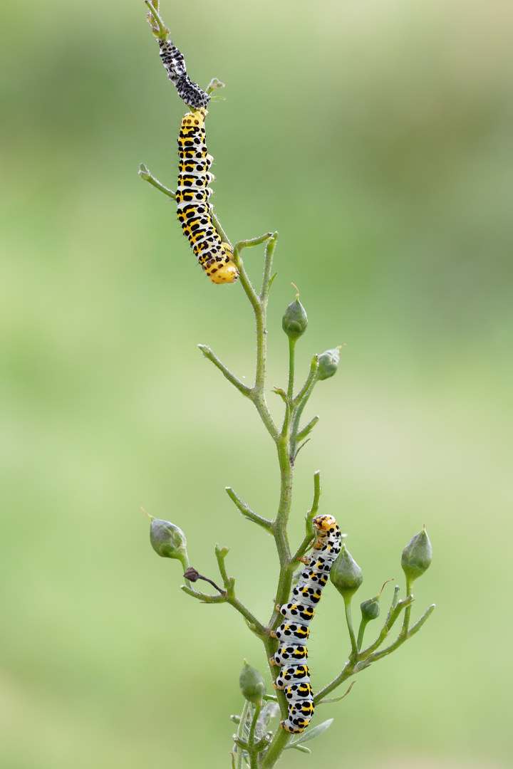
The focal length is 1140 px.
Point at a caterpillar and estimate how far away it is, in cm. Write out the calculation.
Pixel: (301, 623)
Opposite edges: (284, 729), (323, 515)
Size in the image = sqrt((323 - 284)^2 + (729 - 515)^2) = 218 px
Physical size ≈ 3.5 cm
Distance from the camera = focal length * physical size / size in the image = 1140 * 3.5 / 218 = 18.3 cm
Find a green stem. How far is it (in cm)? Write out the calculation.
Pixel: (291, 368)
Opposite edges: (290, 402), (291, 339)
Size in the image = sqrt((291 - 290)^2 + (402 - 339)^2) = 63 px
Physical size ≈ 1.0 cm
Distance from the camera = focal length * physical size / size in the image = 1140 * 1.0 / 63 = 18.1 cm
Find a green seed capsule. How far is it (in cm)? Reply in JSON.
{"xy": [346, 574], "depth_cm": 17.8}
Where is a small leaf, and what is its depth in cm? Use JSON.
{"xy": [311, 733], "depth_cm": 18.2}
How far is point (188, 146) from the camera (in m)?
0.212
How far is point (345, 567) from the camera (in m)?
0.178
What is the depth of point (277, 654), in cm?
18.3
